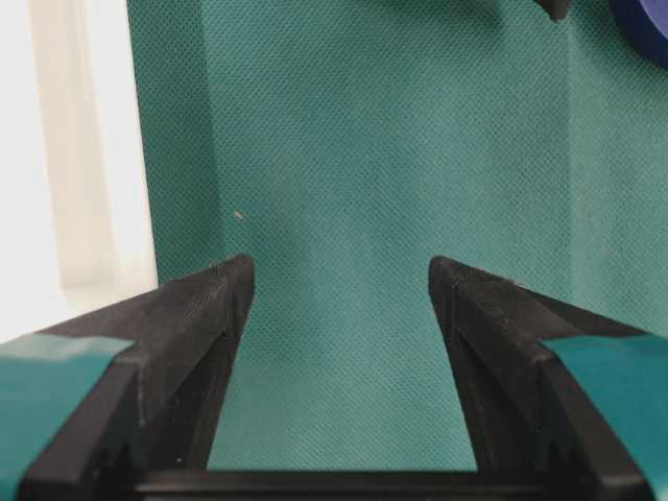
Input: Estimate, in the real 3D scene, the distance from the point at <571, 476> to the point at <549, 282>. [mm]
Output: They're about 140 mm apart.
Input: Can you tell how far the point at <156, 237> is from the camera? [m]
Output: The point at <156, 237> sits about 0.209 m away.
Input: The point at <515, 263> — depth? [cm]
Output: The camera is 21.0 cm from the point at <515, 263>.
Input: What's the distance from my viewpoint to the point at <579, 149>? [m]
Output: The camera is 0.207 m from the point at <579, 149>.
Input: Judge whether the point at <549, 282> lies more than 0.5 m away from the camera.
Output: no
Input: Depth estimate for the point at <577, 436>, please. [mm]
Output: Its depth is about 80 mm.
